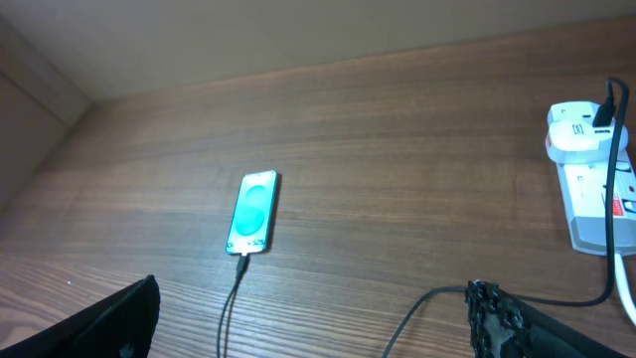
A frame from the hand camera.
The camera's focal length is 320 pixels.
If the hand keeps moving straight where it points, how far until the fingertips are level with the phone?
0.346 m
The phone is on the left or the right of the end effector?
left
